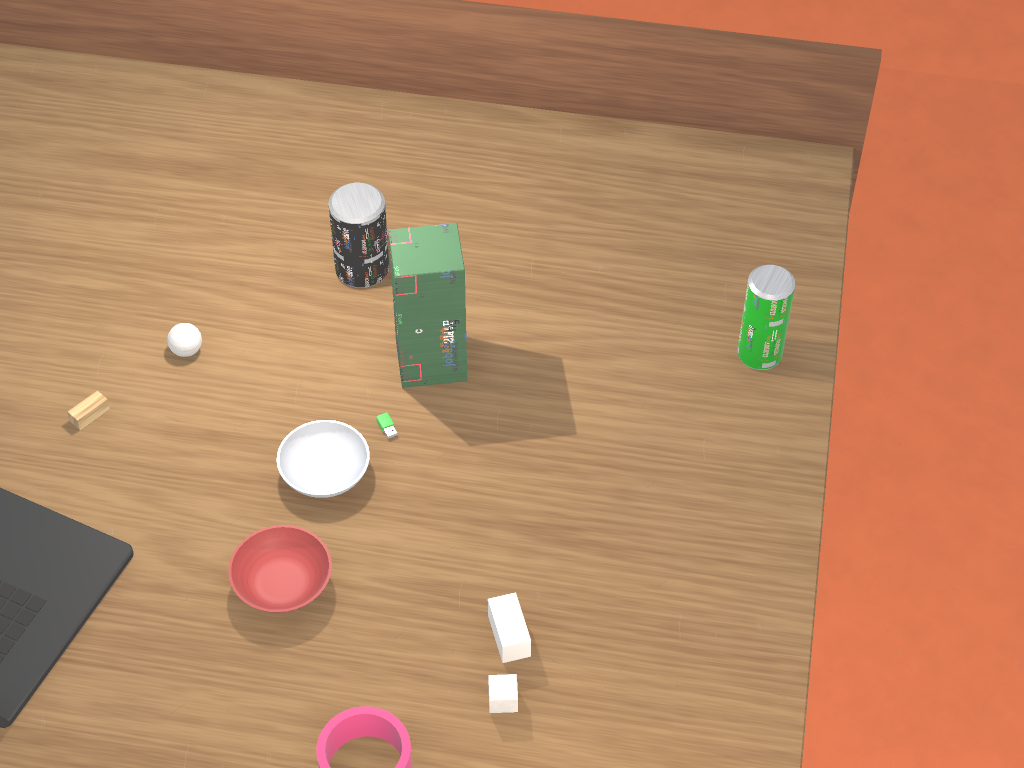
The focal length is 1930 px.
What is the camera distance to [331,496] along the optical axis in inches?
83.88

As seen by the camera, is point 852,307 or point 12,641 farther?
point 852,307

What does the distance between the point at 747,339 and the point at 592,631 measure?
409mm

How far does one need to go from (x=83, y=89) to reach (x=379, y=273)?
1.736 feet

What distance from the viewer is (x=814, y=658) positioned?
2743 millimetres

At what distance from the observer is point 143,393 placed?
88.25 inches

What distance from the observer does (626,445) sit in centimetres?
219.9

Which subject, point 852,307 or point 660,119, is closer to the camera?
point 660,119

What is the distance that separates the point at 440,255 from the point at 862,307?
1220 mm

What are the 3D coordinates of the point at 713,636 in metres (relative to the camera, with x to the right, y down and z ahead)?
(0.213, 0.267, 2.045)

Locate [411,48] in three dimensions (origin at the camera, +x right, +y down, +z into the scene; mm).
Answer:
(-129, -432, 2489)

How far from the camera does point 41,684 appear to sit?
2.006 m

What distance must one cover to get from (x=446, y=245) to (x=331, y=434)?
0.256 metres

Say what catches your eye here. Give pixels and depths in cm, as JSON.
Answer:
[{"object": "bowl", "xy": [323, 458], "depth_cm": 218.0}]

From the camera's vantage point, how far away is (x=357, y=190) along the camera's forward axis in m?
2.275

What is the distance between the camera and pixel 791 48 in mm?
2385

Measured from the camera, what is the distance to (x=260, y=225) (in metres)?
2.405

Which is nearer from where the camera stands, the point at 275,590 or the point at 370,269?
the point at 275,590
